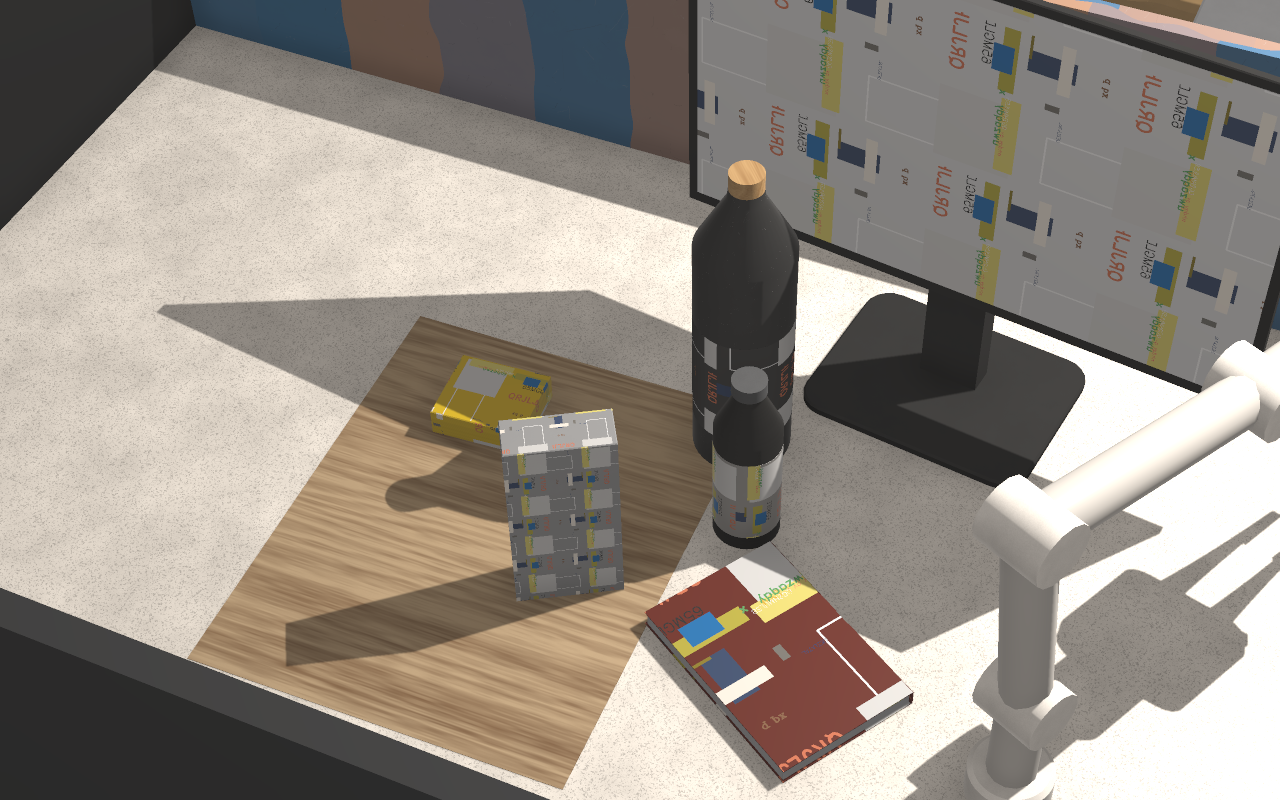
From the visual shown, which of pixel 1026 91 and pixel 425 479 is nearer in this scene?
pixel 1026 91

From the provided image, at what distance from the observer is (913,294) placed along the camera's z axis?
2.033 m

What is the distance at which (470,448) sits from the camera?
1912 mm

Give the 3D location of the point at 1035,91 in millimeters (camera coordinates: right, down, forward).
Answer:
(307, -239, 1657)

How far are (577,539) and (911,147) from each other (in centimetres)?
42.5

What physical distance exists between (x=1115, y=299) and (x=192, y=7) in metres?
1.101

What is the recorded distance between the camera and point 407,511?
1.863m

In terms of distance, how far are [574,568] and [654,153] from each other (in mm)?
569

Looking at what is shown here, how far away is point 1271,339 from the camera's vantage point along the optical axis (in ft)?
6.506

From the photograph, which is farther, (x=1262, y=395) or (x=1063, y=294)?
(x=1063, y=294)

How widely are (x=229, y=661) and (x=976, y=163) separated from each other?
0.736m

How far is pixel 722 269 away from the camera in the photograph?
171.6cm

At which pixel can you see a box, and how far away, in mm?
(488,400), 1913 mm

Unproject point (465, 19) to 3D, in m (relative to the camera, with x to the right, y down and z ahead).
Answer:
(-0.177, -0.385, 2.161)

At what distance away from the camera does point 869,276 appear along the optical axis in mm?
2051

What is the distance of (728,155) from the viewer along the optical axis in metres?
1.890

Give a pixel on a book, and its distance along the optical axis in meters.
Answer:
(778, 660), 1.727 meters

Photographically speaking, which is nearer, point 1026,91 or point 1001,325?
point 1026,91

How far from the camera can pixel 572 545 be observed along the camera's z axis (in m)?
1.748
